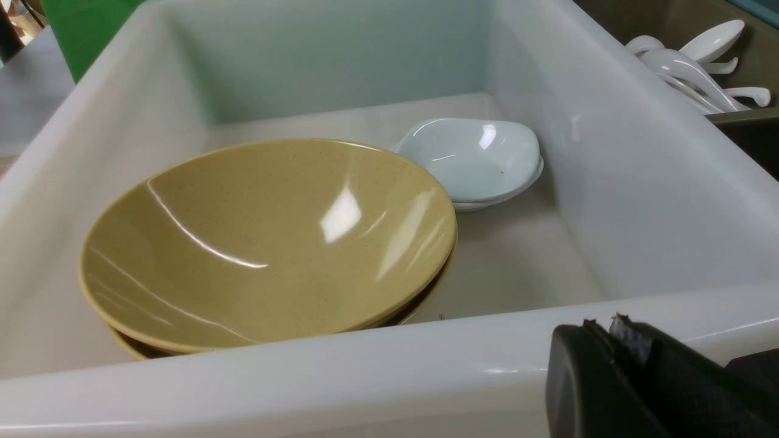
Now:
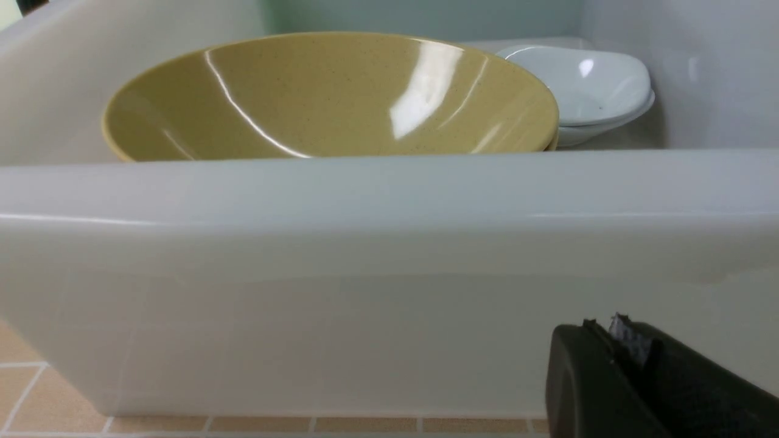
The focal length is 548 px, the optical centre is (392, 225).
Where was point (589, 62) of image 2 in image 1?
[488, 131]
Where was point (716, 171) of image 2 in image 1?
[540, 332]
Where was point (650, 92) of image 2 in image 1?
[539, 159]
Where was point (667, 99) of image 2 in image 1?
[554, 164]
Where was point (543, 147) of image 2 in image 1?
[442, 266]
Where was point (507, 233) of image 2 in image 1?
[403, 400]
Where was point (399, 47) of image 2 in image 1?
[322, 152]
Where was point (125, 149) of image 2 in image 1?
[100, 310]
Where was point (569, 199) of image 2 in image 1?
[443, 368]
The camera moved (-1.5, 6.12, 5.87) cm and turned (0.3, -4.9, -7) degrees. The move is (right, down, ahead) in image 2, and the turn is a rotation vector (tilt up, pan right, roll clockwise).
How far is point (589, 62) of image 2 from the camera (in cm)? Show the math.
Same point in image 1: (488, 131)
Lens distortion: small
With the camera's turn undone = (488, 131) rotated by (-0.3, 4.9, 7) degrees = (548, 148)
Shift in y = 148 − 62 = 86 px
Pixels from centre = 148 − 225 = -77 px
Depth = (focal length × move down − pixels from centre × move ahead) ÷ shift = (548 × 6.12 − (-77) × 5.87) ÷ 86 = (3353.76 − (-451.99)) ÷ 86 = 3805.75 ÷ 86 = 44.3 cm
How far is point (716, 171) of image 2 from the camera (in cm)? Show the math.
Same point in image 1: (540, 332)
Lens distortion: small
With the camera's turn undone = (540, 332) rotated by (-0.3, 4.9, 7) degrees = (577, 358)
Shift in y = 358 − 171 = 187 px
Pixels from centre = 358 − 225 = 133 px
Depth = (focal length × move down − pixels from centre × move ahead) ÷ shift = (548 × 6.12 − 133 × 5.87) ÷ 187 = (3353.76 − 780.71) ÷ 187 = 2573.05 ÷ 187 = 13.8 cm
